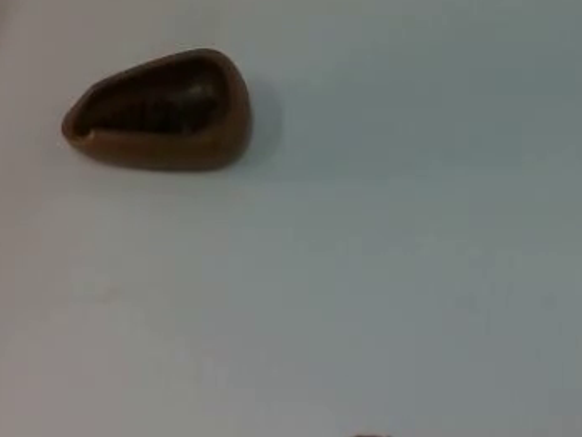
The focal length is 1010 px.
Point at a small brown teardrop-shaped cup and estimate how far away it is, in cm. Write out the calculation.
Position in the image: (169, 114)
Endpoints: (70, 109), (250, 109)
Apparent size = 250 - 70 = 180 px
Actual size ≈ 9.1 cm
Depth = focal length × actual size / apparent size = 1010 × 9.1 / 180 = 51.1 cm
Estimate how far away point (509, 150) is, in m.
0.54
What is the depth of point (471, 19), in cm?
61.0
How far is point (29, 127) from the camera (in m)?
0.56
